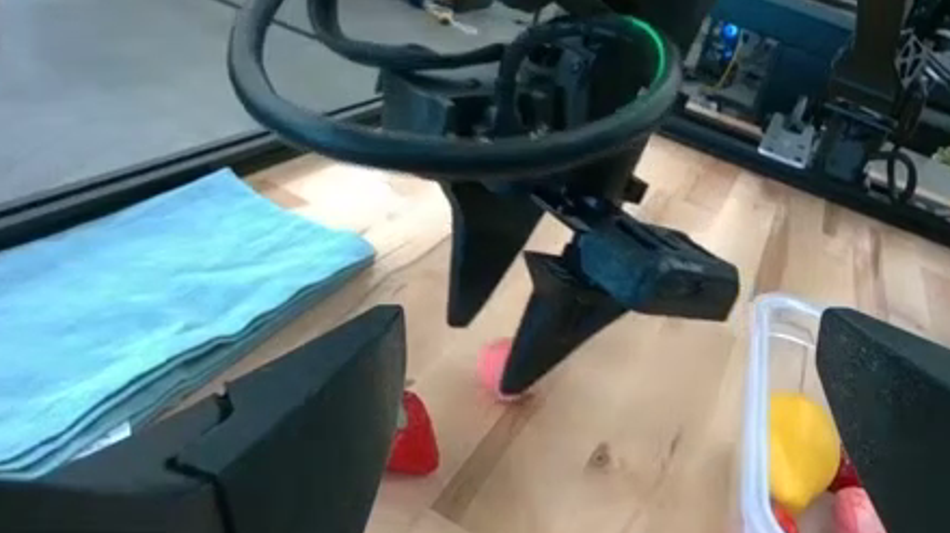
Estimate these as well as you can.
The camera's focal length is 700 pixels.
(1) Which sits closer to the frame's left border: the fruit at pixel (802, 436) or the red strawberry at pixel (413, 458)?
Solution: the red strawberry
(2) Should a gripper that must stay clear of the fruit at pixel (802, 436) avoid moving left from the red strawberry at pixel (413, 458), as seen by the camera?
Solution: no
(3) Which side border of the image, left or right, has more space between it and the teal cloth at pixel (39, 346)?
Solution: right
